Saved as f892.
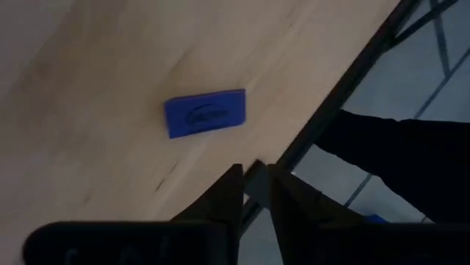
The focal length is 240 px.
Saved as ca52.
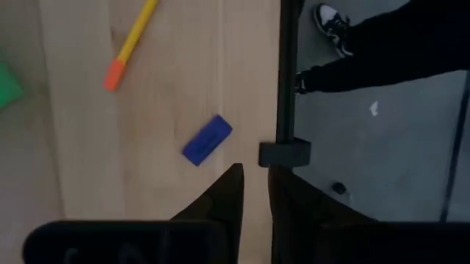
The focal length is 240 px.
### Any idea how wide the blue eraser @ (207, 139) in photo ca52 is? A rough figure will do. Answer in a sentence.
The span of the blue eraser @ (207, 139) in photo ca52 from edge to edge is 22 millimeters.

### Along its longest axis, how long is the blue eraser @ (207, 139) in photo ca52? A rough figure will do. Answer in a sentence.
The estimate for the length of the blue eraser @ (207, 139) in photo ca52 is 50 millimeters.

